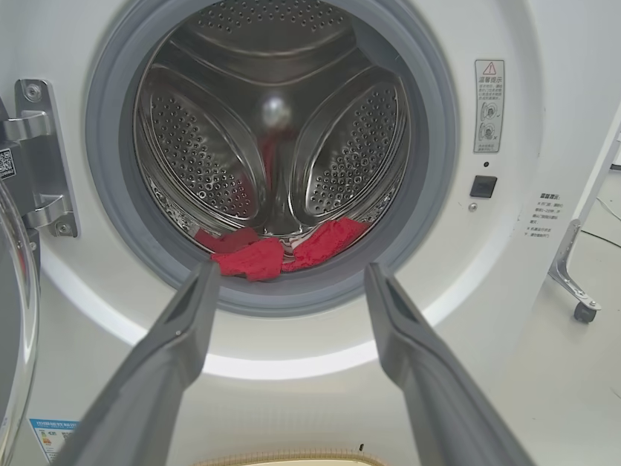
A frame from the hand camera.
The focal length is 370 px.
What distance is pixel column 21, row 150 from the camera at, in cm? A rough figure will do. 26 cm
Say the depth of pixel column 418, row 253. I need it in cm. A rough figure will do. 37 cm
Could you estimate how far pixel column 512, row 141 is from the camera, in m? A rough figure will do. 0.32 m
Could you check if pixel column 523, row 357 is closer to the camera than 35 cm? no
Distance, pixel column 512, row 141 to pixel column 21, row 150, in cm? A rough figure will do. 40 cm
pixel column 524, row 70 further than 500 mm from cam no
